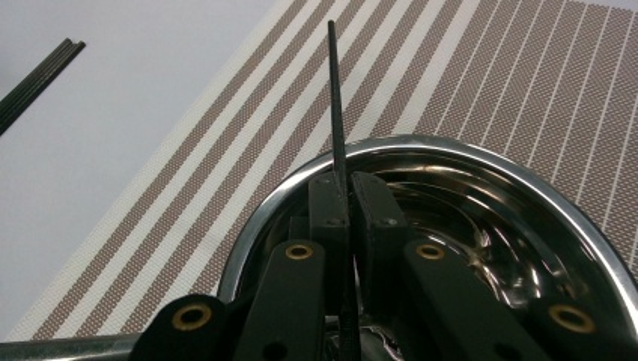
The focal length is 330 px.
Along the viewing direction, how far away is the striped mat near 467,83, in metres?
0.20 metres

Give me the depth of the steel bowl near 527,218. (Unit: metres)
0.12 metres

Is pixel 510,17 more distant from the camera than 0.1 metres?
yes

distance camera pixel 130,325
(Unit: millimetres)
174 millimetres

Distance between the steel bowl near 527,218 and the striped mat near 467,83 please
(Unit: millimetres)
110 millimetres

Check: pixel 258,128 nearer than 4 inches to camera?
no

